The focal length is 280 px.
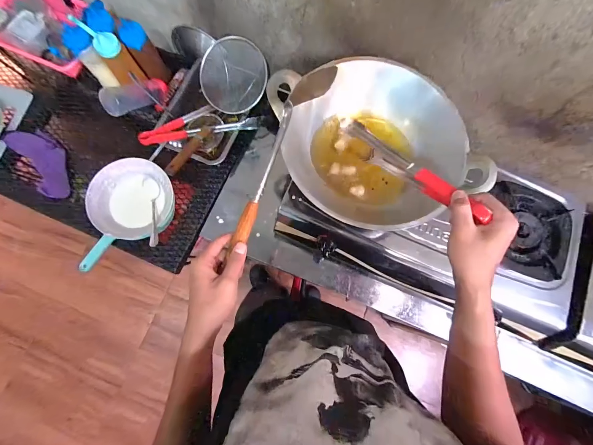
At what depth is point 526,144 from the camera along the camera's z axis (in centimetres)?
67.6

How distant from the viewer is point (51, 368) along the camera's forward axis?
57.23 inches

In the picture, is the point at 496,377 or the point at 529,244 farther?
the point at 529,244

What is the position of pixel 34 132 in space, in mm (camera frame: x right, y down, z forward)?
(-770, -263, 823)

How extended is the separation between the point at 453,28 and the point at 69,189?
1.064m

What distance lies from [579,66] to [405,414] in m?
0.618

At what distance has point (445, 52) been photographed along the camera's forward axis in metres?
0.543

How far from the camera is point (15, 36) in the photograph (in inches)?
32.51

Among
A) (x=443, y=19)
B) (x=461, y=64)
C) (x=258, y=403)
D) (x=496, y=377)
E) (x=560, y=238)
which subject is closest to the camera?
(x=258, y=403)

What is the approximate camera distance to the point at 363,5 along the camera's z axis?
0.537 m

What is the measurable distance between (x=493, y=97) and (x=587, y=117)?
0.171 metres

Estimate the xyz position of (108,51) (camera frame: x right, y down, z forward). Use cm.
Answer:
(-47.9, -43.5, 71.3)

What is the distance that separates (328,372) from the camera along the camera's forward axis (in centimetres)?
31.4

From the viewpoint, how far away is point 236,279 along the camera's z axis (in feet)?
1.248

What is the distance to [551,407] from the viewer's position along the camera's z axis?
3.994 feet

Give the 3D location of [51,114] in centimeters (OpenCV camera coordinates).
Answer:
(-72.7, -32.0, 83.3)

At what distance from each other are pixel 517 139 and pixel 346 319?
594mm

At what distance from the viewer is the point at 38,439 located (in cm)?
133.0

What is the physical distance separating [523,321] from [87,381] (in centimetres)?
183.7

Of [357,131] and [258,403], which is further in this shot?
[357,131]

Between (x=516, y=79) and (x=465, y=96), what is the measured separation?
8.8 cm

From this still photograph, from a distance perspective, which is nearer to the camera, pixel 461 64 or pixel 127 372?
pixel 461 64

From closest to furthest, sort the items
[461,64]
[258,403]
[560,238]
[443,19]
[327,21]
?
[258,403] < [443,19] < [461,64] < [327,21] < [560,238]
